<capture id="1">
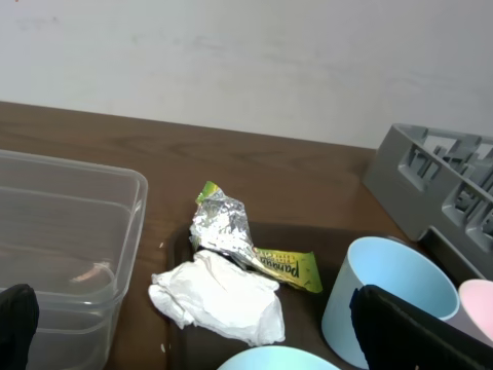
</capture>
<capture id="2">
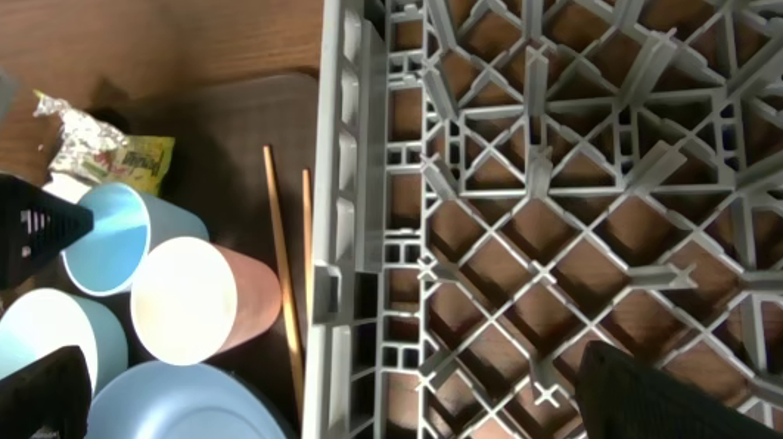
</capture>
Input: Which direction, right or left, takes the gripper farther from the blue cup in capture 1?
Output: Left.
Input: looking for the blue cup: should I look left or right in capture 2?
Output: Left.
